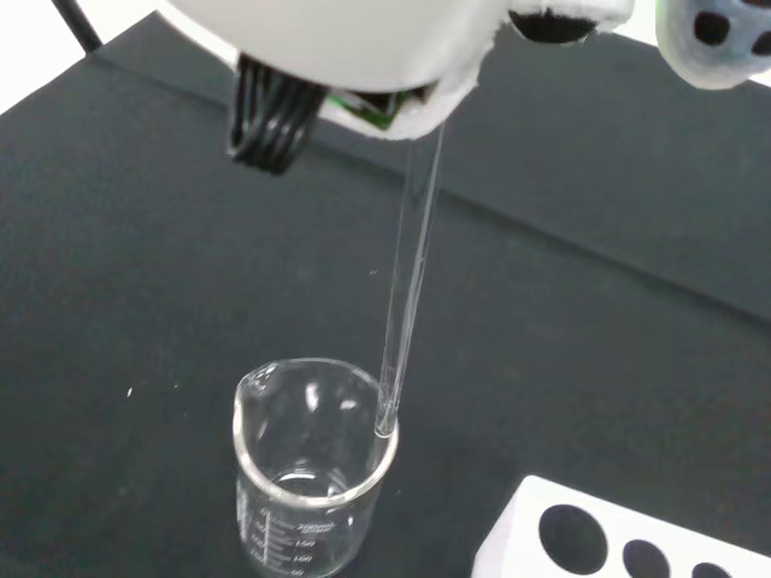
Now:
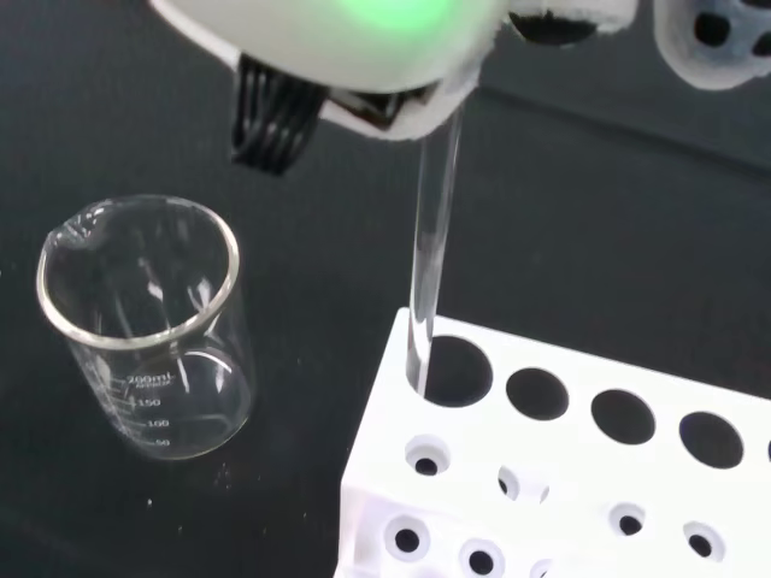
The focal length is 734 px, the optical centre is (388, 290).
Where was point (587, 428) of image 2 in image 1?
out of view
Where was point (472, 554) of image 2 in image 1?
out of view
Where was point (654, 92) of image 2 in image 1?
[690, 251]
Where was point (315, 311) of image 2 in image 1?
[409, 444]
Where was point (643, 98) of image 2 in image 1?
[681, 256]
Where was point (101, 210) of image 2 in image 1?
[273, 368]
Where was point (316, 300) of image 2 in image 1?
[410, 434]
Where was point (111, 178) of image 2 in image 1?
[222, 303]
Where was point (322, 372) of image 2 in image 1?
[419, 505]
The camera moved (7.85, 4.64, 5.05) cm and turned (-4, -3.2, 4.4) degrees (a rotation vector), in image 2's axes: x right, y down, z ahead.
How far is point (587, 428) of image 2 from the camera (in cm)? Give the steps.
In image 1: out of view, so can't triangulate
Depth ≈ 24.3 cm
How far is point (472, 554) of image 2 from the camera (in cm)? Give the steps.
In image 1: out of view, so can't triangulate
Depth ≈ 30.1 cm
